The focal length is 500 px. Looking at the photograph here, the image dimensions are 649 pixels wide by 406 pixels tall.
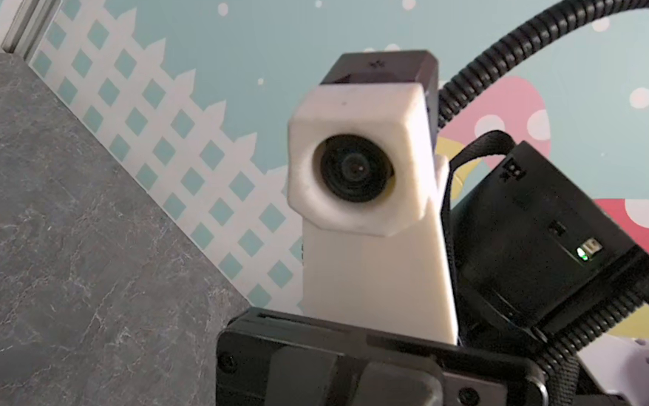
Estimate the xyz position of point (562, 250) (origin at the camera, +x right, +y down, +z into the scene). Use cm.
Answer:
(8.7, 1.7, 20.2)

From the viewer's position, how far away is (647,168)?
23.42 inches

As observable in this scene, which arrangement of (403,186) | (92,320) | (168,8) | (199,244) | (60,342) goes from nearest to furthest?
(403,186) → (60,342) → (92,320) → (168,8) → (199,244)

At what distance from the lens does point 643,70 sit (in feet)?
1.895

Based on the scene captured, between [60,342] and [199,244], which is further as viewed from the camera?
[199,244]

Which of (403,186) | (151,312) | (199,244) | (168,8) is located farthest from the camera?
(199,244)

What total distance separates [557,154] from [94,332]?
529mm

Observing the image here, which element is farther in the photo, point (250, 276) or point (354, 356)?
point (250, 276)

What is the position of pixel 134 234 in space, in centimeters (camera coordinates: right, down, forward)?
(-23.8, 3.6, 58.4)

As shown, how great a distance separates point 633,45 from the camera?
57.5cm

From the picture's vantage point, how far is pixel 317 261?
0.156 m

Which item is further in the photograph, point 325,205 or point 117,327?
point 117,327

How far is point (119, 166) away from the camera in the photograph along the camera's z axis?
26.17 inches

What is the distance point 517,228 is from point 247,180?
513 millimetres

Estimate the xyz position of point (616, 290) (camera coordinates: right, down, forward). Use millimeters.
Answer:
(102, 30, 194)

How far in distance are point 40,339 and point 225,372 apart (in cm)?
31.4

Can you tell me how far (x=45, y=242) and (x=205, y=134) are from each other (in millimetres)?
280

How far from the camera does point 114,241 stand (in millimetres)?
548

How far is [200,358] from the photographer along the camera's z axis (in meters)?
0.519

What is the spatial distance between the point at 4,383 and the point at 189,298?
24.9 centimetres

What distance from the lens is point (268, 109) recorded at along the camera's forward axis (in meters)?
0.663

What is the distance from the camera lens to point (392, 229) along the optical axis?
0.131 metres
